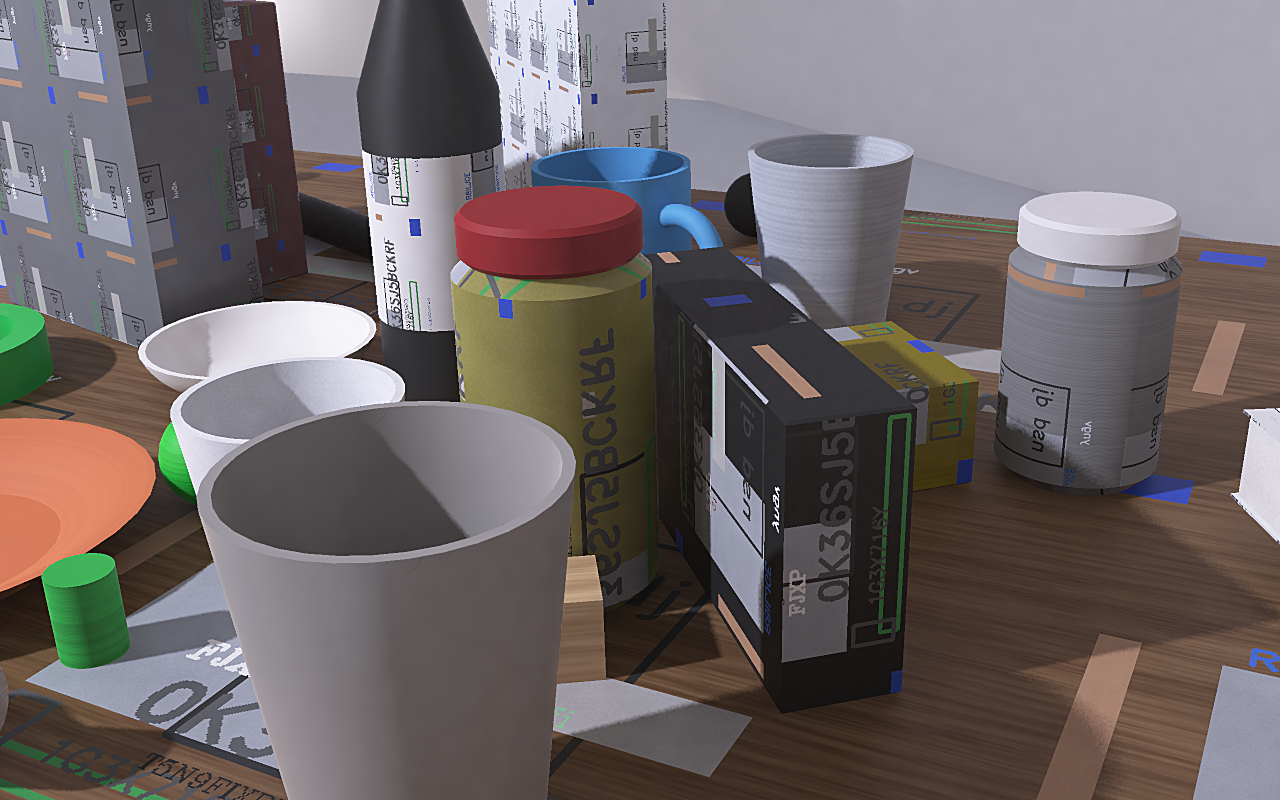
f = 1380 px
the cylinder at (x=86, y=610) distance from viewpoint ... 42.1 centimetres
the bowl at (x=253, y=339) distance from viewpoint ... 68.0 centimetres
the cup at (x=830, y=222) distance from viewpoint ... 61.1 centimetres
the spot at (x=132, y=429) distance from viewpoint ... 60.3 centimetres
